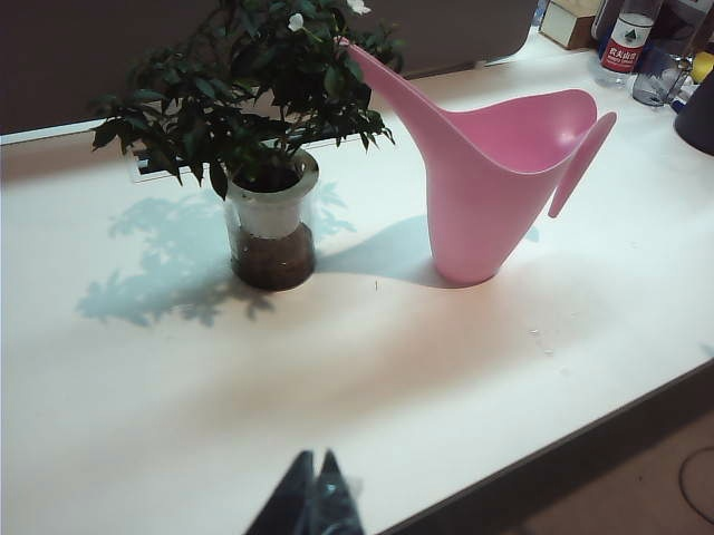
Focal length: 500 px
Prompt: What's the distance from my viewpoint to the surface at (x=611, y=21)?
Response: about 108.8 centimeters

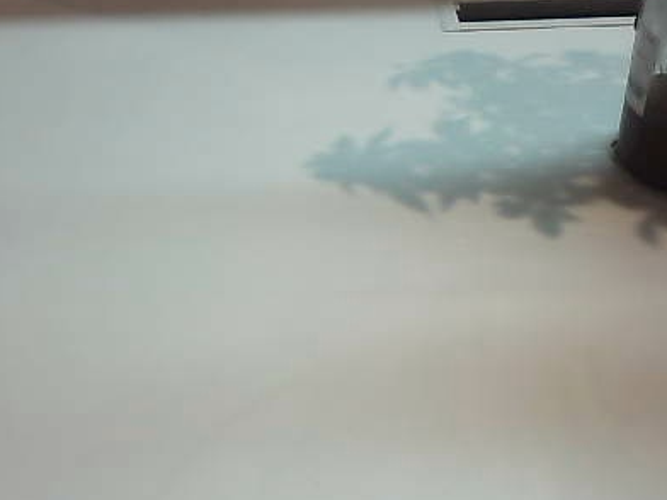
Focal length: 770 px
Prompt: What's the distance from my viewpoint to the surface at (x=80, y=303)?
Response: about 35.4 centimeters

